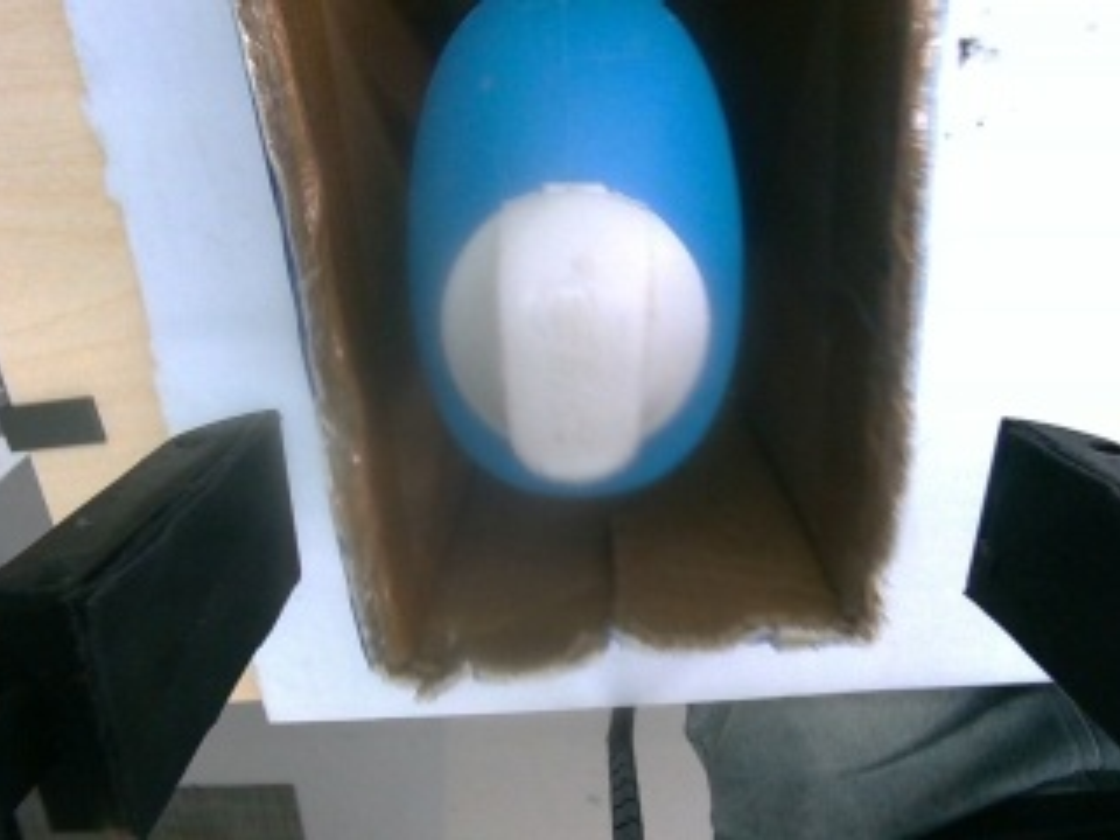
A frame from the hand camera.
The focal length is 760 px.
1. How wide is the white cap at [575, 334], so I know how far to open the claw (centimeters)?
approximately 3.1 cm
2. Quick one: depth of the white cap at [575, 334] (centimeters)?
approximately 8.7 cm
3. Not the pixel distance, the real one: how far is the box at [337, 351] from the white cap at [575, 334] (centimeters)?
approximately 6.1 cm
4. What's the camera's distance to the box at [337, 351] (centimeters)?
approximately 13.2 cm
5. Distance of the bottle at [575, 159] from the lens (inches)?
approximately 3.7 in
